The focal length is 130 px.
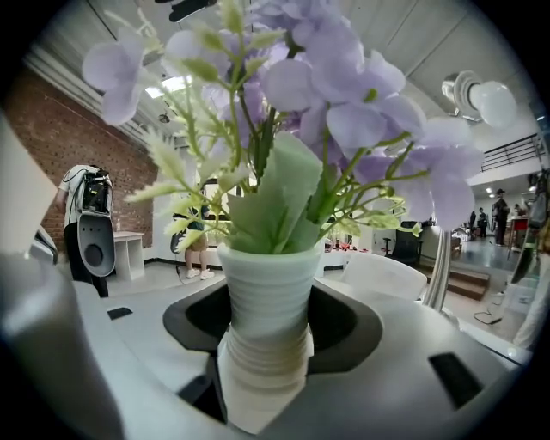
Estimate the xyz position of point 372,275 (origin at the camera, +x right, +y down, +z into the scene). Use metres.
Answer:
(0.437, 0.262, 0.469)

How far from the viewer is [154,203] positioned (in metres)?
2.36

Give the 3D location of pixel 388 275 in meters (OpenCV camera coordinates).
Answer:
(0.450, 0.233, 0.391)

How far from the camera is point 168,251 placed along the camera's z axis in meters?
2.35

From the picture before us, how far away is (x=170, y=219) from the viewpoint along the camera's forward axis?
7.830 feet

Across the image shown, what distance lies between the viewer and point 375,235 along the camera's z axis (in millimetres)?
2116

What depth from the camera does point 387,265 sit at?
1.365 ft

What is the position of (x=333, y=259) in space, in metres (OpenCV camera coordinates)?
(1.196, 0.855, 2.410)

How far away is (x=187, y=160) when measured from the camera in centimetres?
246.4

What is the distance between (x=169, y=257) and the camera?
7.712ft

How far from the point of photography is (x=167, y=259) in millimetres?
2346

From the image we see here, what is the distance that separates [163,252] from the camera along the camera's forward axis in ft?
7.71
